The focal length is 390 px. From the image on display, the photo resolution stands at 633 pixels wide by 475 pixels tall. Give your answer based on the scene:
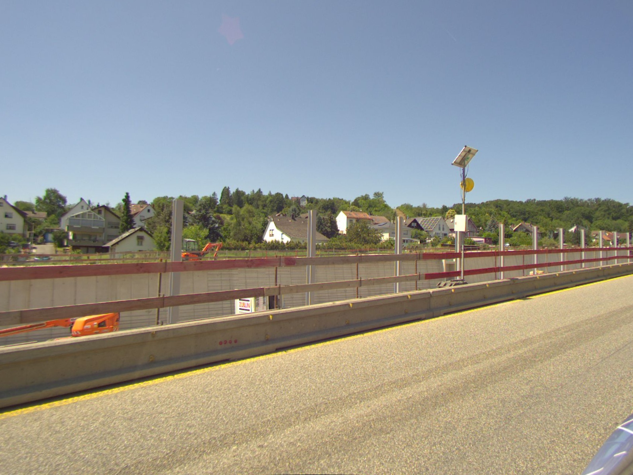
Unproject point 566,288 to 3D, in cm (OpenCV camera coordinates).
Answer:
(758, 149, 1195)

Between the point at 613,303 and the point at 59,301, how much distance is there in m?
30.6

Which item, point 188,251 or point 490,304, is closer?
point 490,304

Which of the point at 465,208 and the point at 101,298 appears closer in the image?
the point at 465,208

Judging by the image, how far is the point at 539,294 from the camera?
35.2 feet

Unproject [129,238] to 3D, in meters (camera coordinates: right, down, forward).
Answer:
(-27.83, 0.09, 58.31)

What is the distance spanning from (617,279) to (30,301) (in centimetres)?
3237

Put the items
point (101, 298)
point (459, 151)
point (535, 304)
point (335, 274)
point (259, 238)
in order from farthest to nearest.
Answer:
point (259, 238)
point (335, 274)
point (101, 298)
point (459, 151)
point (535, 304)

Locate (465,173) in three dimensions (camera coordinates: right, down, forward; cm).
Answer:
(377, -154, 990)

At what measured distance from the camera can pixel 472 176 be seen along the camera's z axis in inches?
394

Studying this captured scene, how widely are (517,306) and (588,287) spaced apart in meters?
5.33

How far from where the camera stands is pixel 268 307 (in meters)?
27.9

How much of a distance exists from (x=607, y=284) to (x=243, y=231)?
67550mm

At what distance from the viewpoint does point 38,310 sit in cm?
2619

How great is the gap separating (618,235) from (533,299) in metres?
39.1

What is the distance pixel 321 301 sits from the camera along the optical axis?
41.5 m

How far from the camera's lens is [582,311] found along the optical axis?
26.9 feet

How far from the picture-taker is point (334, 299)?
42.8 meters

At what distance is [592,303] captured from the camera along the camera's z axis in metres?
9.16

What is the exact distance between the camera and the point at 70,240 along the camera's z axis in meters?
78.6

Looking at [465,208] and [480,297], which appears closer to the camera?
[480,297]

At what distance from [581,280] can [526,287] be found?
4.14m

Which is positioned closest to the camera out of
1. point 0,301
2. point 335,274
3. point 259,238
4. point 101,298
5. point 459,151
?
point 459,151
